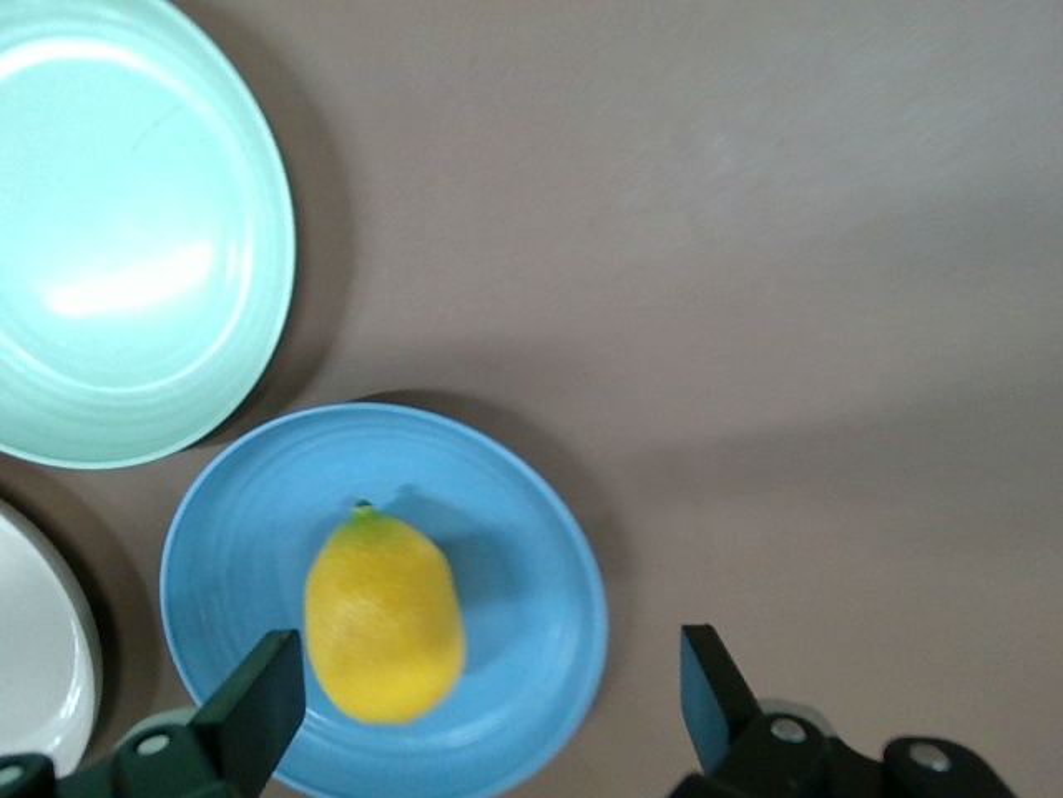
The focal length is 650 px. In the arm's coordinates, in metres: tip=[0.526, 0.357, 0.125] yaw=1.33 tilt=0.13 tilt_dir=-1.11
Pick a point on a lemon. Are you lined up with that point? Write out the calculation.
Lemon: at (382, 619)
Spot straight below the gripper: (531, 497)
Error right in the picture ~ -0.051 m
Error up in the picture ~ -0.033 m
Picture right, in the arm's axes = (cos(yaw), sin(yaw)) = (cos(1.33), sin(1.33)) = (0.238, 0.971)
Picture up, in the arm's axes = (-sin(yaw), cos(yaw)) = (-0.971, 0.238)
Move = error right * picture right + error up * picture up = -0.051 * (0.238, 0.971) + (-0.033) * (-0.971, 0.238) = (0.020, -0.057) m
Target = tip + move = (0.526, 0.357) + (0.020, -0.057) = (0.546, 0.300) m
Distance to move = sqrt(0.020**2 + (-0.057)**2) = 0.060 m
Lined up (within 0.02 m)? 0.060 >= 0.02, so no
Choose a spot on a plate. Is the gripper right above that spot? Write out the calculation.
Plate: at (515, 551)
Spot straight below the gripper: (531, 497)
Error right in the picture ~ -0.007 m
Error up in the picture ~ -0.025 m
Picture right, in the arm's axes = (cos(yaw), sin(yaw)) = (cos(1.33), sin(1.33)) = (0.238, 0.971)
Picture up, in the arm's axes = (-sin(yaw), cos(yaw)) = (-0.971, 0.238)
Move = error right * picture right + error up * picture up = -0.007 * (0.238, 0.971) + (-0.025) * (-0.971, 0.238) = (0.023, -0.013) m
Target = tip + move = (0.526, 0.357) + (0.023, -0.013) = (0.549, 0.344) m
Distance to move = sqrt(0.023**2 + (-0.013)**2) = 0.026 m
Lined up (within 0.02 m)? 0.026 >= 0.02, so no
